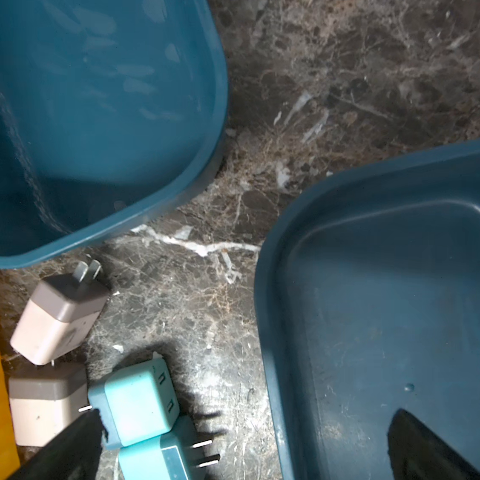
Which vertical edge of the frame is not the closest one to the light blue plug at <132, 396>, left or right?
Answer:
Right
With a left-right mirroring error, which side of the gripper would the light blue plug at <132, 396> show up on in the camera image, left or right?
Answer:
Right
